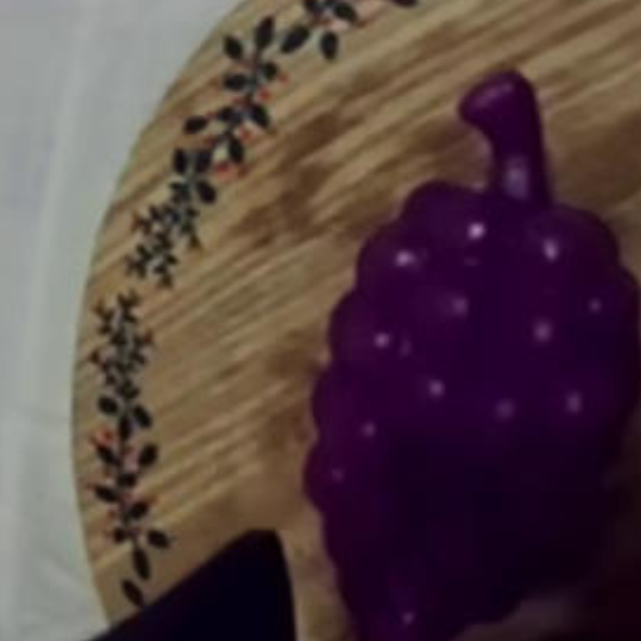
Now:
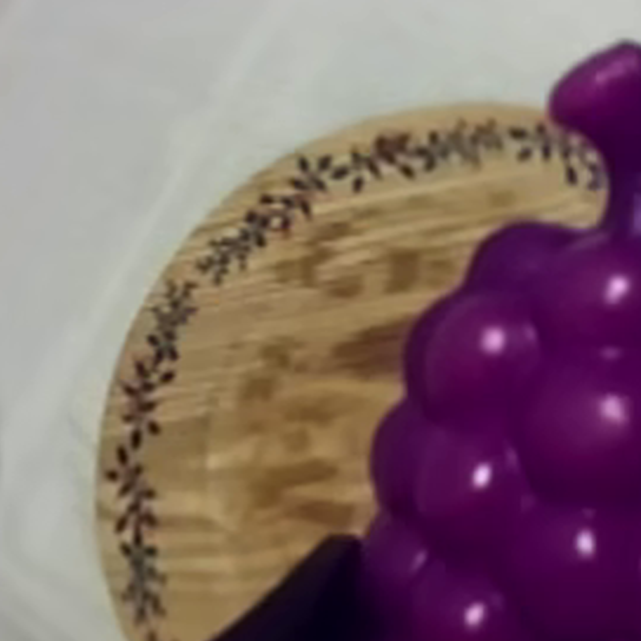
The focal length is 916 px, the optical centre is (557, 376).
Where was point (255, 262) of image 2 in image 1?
[211, 230]
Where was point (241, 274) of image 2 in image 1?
[196, 257]
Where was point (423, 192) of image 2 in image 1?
[440, 21]
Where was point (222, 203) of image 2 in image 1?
[133, 157]
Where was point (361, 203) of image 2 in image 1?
[345, 74]
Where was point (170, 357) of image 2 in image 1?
[140, 423]
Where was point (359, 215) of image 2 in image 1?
[347, 95]
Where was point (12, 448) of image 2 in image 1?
[0, 605]
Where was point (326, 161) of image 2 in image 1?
[266, 28]
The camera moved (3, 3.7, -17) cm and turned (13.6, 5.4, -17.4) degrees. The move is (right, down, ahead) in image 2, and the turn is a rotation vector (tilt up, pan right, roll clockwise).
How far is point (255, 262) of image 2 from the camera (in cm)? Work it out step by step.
In image 1: (211, 230)
Lens distortion: too large to triangulate
Depth by eye ≈ 40.6 cm
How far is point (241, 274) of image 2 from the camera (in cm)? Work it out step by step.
In image 1: (196, 257)
Lens distortion: too large to triangulate
Depth by eye ≈ 40.6 cm
